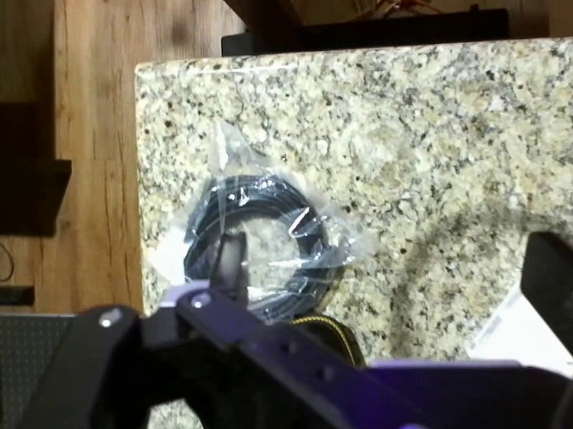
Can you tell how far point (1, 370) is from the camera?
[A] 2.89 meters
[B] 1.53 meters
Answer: B
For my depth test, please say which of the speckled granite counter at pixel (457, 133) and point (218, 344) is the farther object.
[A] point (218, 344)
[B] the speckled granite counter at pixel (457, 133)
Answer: B
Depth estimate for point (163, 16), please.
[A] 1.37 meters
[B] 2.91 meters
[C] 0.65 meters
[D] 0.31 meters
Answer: A
